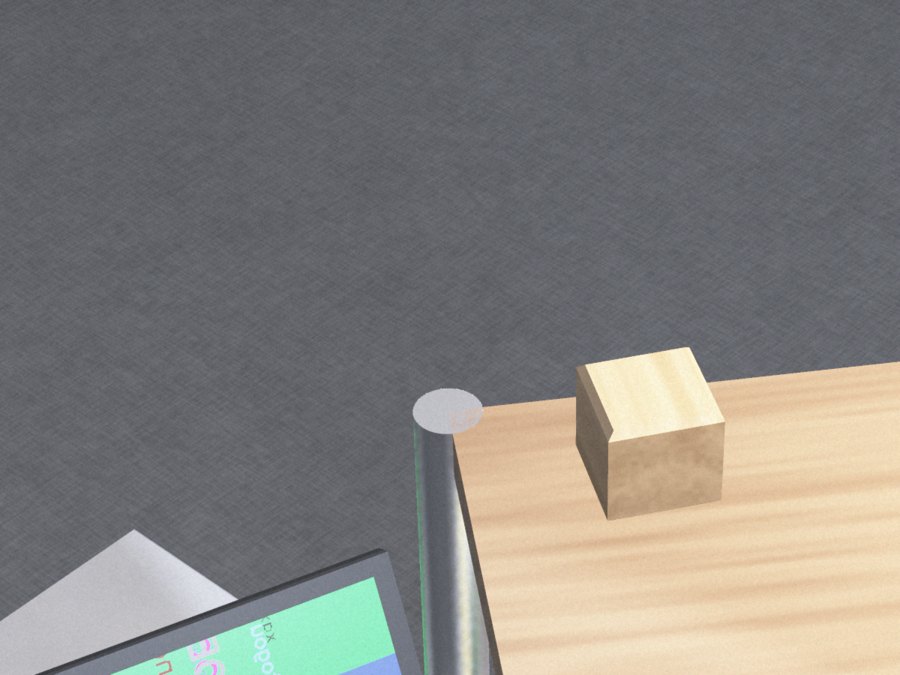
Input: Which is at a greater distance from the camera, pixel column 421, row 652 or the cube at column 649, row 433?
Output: Pixel column 421, row 652.
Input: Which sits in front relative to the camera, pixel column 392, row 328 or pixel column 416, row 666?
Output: Pixel column 416, row 666.
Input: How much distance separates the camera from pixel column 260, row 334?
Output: 2.63 meters.
